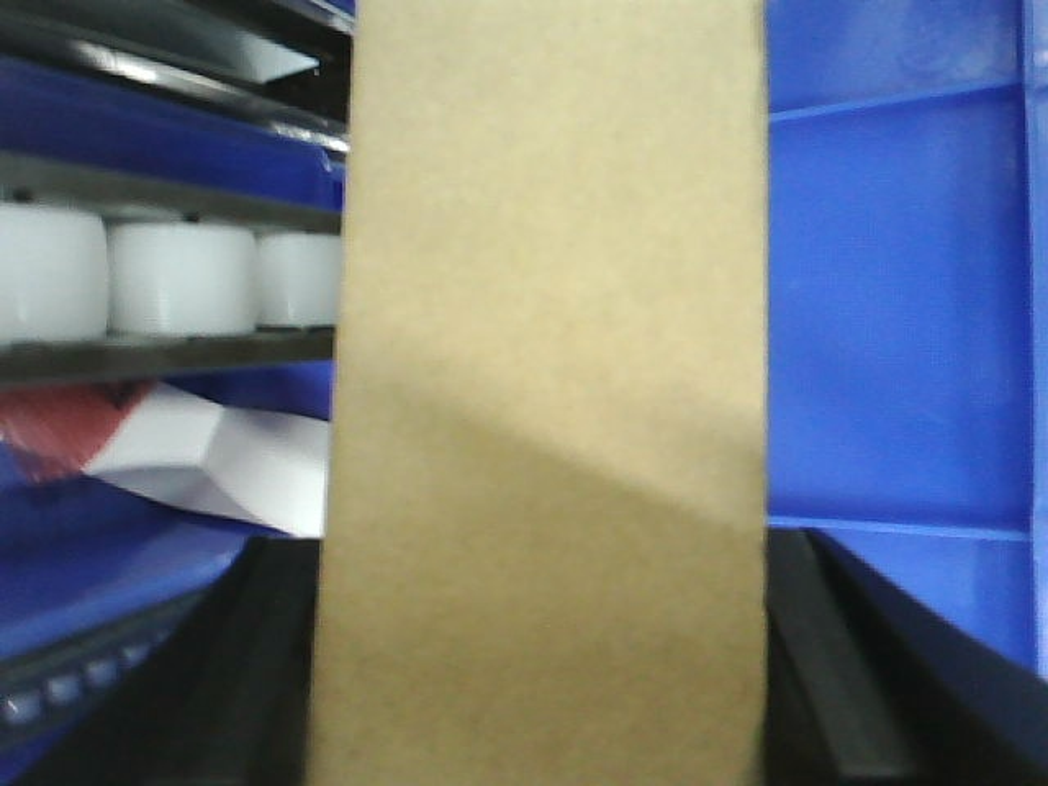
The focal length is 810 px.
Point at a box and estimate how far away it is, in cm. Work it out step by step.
Location: (551, 359)
Opposite edges: (336, 391), (765, 394)
Apparent size = sqrt((765 - 336)^2 + (394 - 391)^2) = 429 px
Real size: about 4.5 cm
Distance from the camera = focal length * real size / apparent size = 810 * 4.5 / 429 = 8.5 cm
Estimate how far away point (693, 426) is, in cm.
8.4
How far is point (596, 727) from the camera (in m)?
0.081
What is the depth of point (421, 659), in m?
0.083
